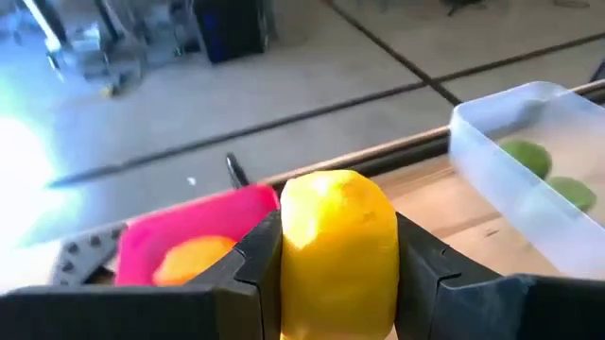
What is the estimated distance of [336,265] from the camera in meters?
0.076

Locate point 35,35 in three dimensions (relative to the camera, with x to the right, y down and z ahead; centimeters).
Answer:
(-291.8, -148.9, 329.0)

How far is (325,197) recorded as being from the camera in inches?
3.31

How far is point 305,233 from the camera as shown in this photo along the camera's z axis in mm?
80

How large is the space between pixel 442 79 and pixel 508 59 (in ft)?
1.970

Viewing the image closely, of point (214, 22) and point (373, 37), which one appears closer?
point (214, 22)

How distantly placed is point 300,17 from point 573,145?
11.101 feet

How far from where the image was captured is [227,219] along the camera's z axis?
0.815ft

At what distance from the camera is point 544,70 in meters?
2.135

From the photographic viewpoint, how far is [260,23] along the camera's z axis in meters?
2.610

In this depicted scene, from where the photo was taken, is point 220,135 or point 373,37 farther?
point 373,37

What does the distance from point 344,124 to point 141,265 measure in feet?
5.666

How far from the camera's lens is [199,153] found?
70.90 inches

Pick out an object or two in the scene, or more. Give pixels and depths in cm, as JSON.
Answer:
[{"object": "orange rounded fruit", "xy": [194, 260], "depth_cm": 23.2}]

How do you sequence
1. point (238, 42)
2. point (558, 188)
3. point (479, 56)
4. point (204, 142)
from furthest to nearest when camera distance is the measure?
point (238, 42) > point (479, 56) > point (204, 142) > point (558, 188)

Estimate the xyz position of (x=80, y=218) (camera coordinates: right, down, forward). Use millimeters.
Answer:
(-1116, 230, 1512)

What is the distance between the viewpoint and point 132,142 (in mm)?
1930

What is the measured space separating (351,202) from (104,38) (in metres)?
3.527
